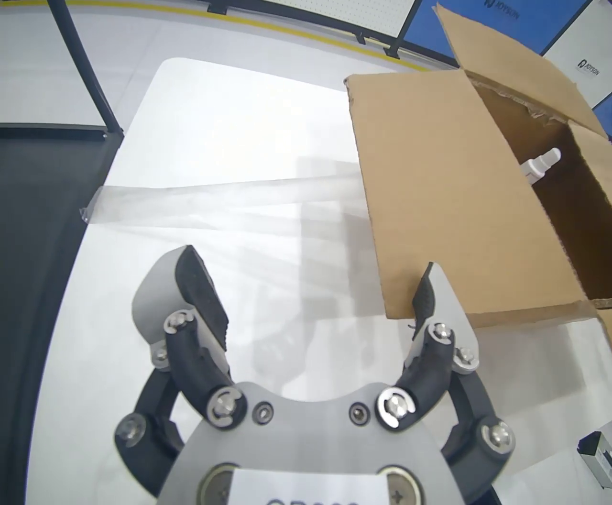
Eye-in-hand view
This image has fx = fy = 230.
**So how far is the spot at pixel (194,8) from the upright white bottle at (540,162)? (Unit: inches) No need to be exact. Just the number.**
98

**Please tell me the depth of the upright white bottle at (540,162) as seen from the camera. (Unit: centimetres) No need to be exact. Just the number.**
24

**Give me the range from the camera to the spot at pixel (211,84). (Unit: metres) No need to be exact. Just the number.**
0.35

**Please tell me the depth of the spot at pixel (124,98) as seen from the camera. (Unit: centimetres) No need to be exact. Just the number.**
108

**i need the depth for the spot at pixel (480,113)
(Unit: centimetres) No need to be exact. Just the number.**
18

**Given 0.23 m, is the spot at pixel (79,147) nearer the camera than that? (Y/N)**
N

